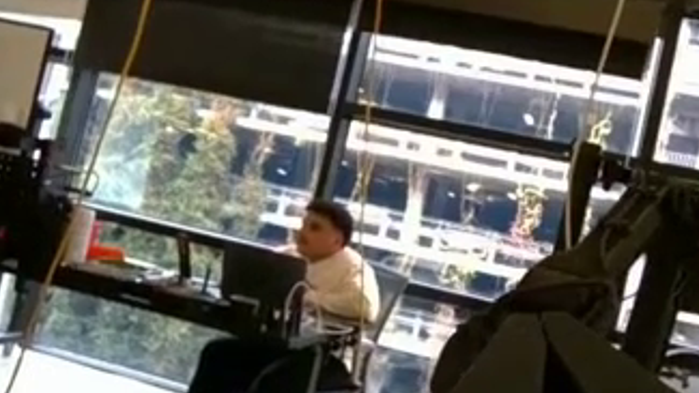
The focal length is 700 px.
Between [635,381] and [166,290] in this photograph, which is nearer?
[635,381]

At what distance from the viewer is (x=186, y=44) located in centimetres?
373.9

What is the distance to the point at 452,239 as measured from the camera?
10.766ft

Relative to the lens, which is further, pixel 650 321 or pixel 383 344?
pixel 383 344

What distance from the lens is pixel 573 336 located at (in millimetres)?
91

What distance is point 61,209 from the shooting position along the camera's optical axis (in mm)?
2315

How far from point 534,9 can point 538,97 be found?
42.1 cm

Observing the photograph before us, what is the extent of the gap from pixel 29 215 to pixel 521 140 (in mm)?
2033

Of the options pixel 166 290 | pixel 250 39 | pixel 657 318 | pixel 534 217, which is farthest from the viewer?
pixel 250 39

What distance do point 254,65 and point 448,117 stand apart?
3.322 ft

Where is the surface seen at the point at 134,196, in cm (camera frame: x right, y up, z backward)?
(-105.2, -0.4, -372.4)

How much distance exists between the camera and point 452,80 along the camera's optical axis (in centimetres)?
335.8

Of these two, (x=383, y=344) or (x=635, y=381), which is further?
(x=383, y=344)

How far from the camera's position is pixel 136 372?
3581mm

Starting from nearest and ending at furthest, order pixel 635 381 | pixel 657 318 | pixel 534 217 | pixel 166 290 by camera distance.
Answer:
pixel 635 381 < pixel 657 318 < pixel 166 290 < pixel 534 217

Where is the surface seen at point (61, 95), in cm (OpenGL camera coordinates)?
(-143.4, 50.9, -384.9)

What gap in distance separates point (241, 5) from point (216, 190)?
940 millimetres

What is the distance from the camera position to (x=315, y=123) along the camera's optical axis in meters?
3.520

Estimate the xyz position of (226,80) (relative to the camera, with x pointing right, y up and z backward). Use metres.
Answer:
(-0.591, 0.578, -3.660)

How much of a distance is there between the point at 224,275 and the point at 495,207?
1.370 m

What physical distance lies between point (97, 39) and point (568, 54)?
2.399 metres

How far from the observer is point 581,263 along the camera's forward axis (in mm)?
574

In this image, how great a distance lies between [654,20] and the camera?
3.080m
